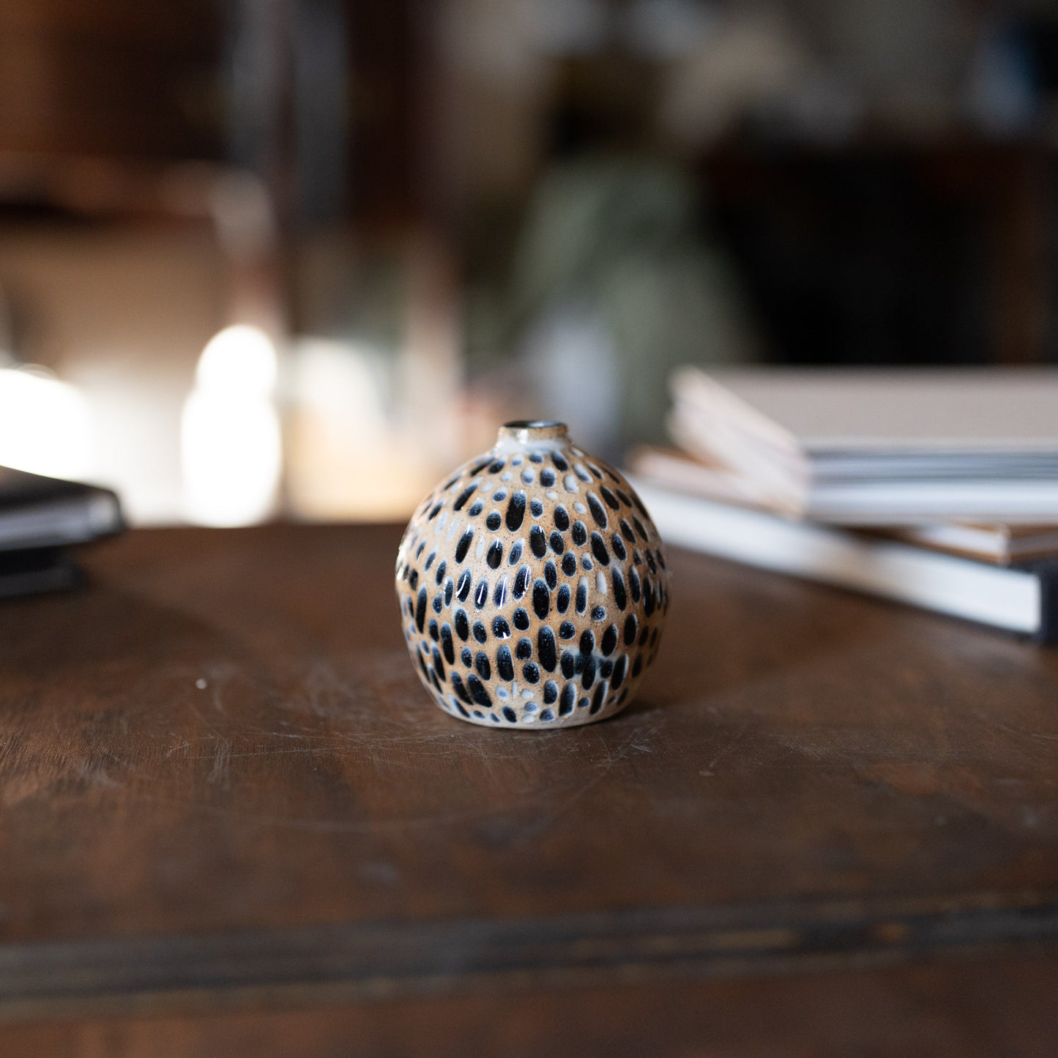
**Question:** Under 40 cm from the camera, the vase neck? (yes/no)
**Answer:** No

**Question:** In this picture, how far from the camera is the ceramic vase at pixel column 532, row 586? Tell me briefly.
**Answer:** Roughly 52.6 cm from the viewpoint.

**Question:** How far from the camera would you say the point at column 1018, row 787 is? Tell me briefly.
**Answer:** Depth: 51.1 cm.

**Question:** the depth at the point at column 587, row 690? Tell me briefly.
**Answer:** 54.0 cm or so.

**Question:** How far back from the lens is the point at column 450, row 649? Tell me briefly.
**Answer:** Roughly 53.8 cm.

